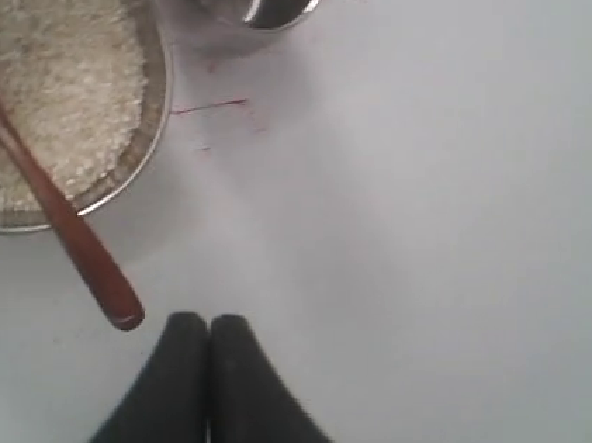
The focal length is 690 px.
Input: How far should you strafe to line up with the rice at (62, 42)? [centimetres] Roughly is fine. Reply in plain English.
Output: The left-right offset of the rice at (62, 42) with respect to the end effector is 6cm to the left.
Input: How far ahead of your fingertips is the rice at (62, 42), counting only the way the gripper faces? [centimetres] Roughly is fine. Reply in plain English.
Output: Counting only the direction the gripper points, the rice at (62, 42) is ahead of the jaw tips by 22cm.
